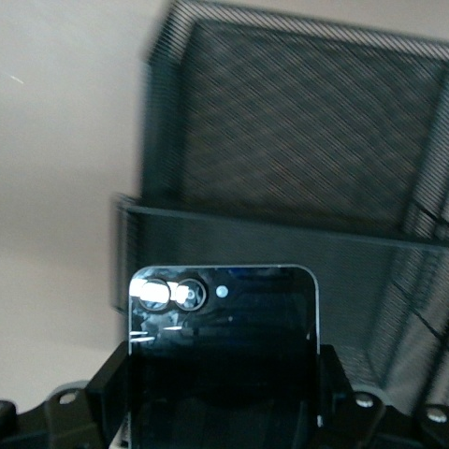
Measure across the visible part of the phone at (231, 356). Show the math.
Physical size ≈ 7.1 cm
Edge pixels: (131, 356), (317, 356)
Size in pixels = 317 - 131 = 186 px
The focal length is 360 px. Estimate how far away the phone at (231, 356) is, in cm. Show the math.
Distance = focal length × physical size / size in pixels = 360 × 7.1 / 186 = 13.7 cm
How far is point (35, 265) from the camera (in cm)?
39.9
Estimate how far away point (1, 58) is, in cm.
33.4
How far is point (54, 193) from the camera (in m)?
0.374
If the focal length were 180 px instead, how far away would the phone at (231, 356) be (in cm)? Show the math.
Distance = focal length × physical size / size in pixels = 180 × 7.1 / 186 = 6.9 cm
